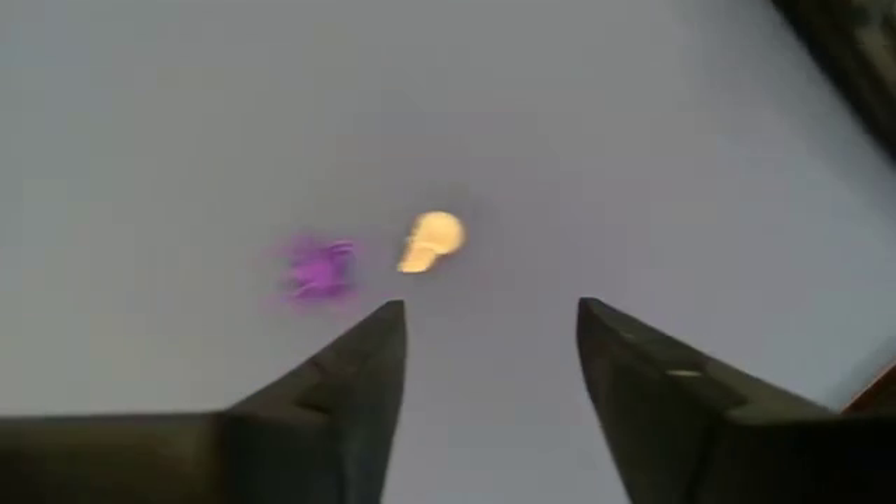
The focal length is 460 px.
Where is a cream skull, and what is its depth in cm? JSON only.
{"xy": [436, 240], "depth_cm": 15.8}
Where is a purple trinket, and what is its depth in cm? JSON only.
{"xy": [321, 266], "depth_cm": 16.0}
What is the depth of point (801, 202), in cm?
17.3
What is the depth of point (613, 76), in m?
0.159
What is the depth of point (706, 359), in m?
0.075
